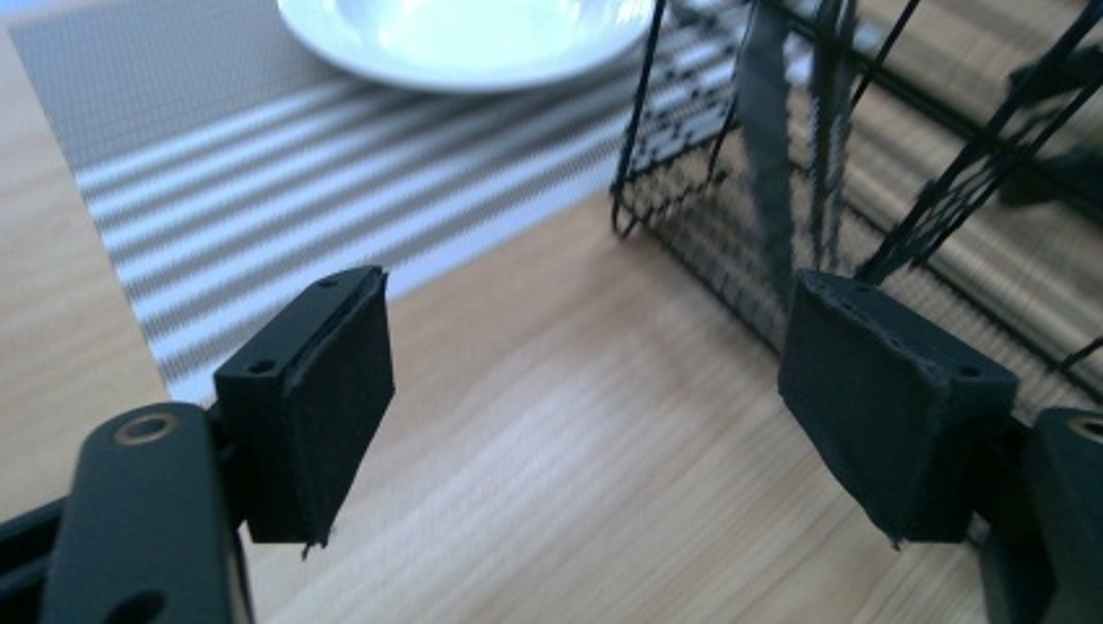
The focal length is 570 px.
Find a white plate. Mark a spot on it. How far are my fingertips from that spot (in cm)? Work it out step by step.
Where the fingertips would meet: at (576, 287), depth ~ 10.8 cm
White plate: at (456, 45), depth ~ 32.5 cm
Forward = object depth - fingertip depth = 32.5 - 10.8 = 21.7 cm
Right of the fingertips ~ -6.0 cm
Down from the fingertips ~ -15.0 cm
Straight-line distance = sqrt(forward**2 + right**2 + down**2) = sqrt(21.7**2 + (-6.0)**2 + (-15.0)**2) = 27.1 cm
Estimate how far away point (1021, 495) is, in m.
0.065
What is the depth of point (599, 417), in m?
0.209
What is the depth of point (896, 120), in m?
0.318
